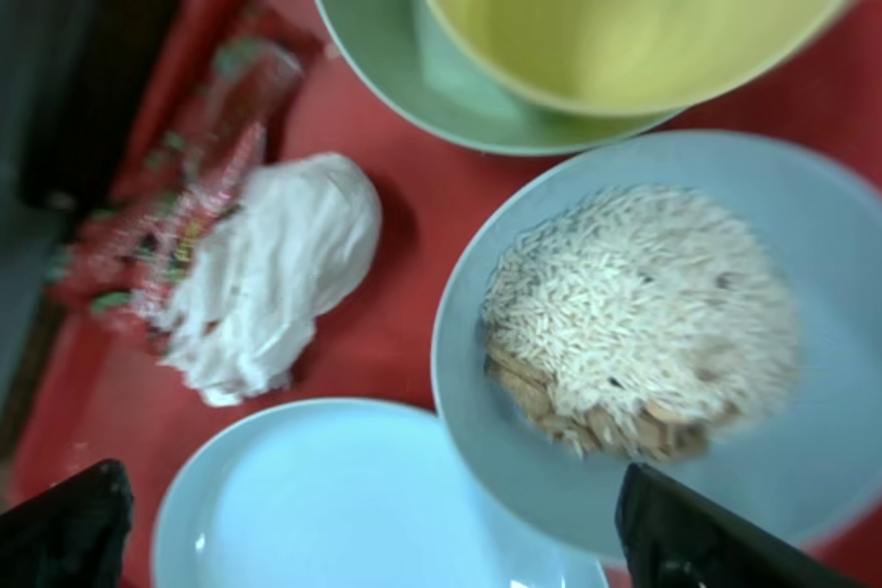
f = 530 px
> Seen through the back of a slide of this image, which side holds the small bowl at (820, 441), left or right?
left
> If the small yellow cup at (624, 51) were slid straight up to the top edge of the photo, would it still be in the left half?
no
> In a left-right mirrored copy of this photo, which side shows the small yellow cup at (624, 51), right or left?
left
> After turning the picture upside down, would the small yellow cup at (624, 51) end up nearer the top edge than the crumpled red-and-white snack wrapper at (169, 214)?
no
